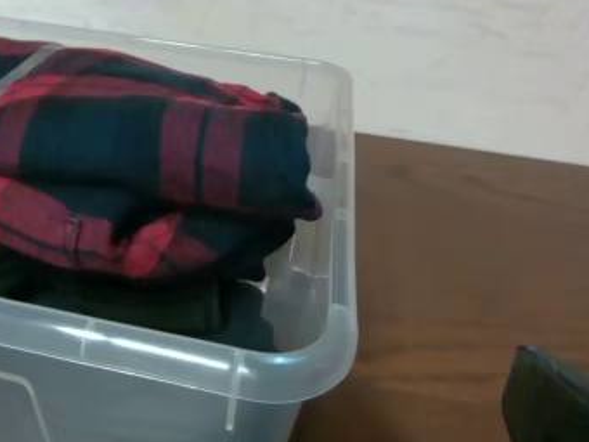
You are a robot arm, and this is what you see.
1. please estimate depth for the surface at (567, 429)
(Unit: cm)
Its depth is about 8.7 cm.
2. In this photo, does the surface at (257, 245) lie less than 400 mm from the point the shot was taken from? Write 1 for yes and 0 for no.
1
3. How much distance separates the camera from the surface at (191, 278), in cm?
Approximately 21.8 cm.
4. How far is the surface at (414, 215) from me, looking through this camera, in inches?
19.6 in or so.
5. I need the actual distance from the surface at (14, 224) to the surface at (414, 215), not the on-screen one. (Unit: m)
Around 0.366 m.
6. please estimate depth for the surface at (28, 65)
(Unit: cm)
Its depth is about 25.2 cm.
